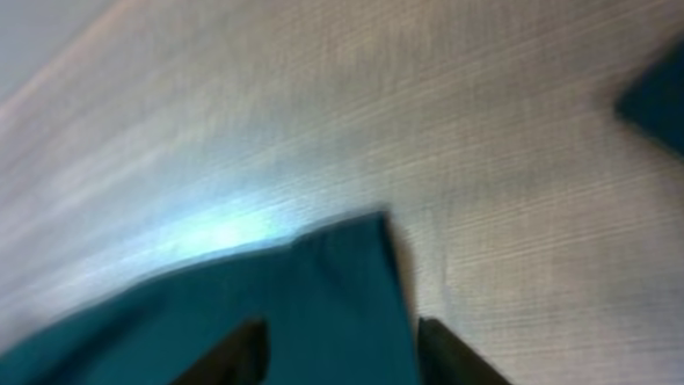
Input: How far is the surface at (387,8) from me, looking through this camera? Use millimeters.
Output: 219mm
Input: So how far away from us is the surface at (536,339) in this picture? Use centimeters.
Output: 16.1cm
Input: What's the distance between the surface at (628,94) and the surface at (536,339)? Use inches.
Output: 4.4in
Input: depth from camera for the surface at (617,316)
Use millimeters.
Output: 149mm
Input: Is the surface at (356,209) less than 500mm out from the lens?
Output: yes
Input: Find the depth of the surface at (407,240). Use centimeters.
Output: 19.4cm
